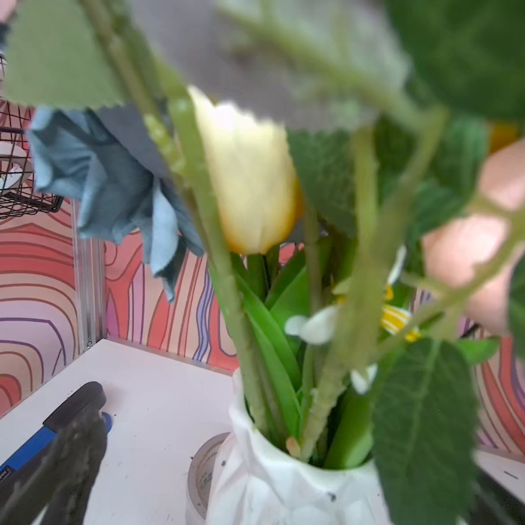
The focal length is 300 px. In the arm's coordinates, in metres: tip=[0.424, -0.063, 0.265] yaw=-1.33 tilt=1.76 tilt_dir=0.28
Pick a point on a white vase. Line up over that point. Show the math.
White vase: pixel (268, 490)
Where the gripper would land: (245, 426)
Gap right in the image ≈ 0.014 m
Gap up in the image ≈ 0.006 m (measured in the arm's xy plane; from this camera angle, the point appears below the landing spot)
Image right, in the arm's axes = (cos(yaw), sin(yaw)) = (cos(-1.33), sin(-1.33)) = (0.238, -0.971)
Image up, in the arm's axes = (-sin(yaw), cos(yaw)) = (0.971, 0.238)
Move = gap right × image right + gap up × image up = 0.014 × (0.238, -0.971) + 0.006 × (0.971, 0.238) = (0.009, -0.012) m
New position = tip + move = (0.424, -0.063) + (0.009, -0.012) = (0.433, -0.075) m
Distance to move = √(0.009² + (-0.012)²) = 0.015 m
Lined up before moving (within 0.02 m)? 0.015 < 0.02, so yes
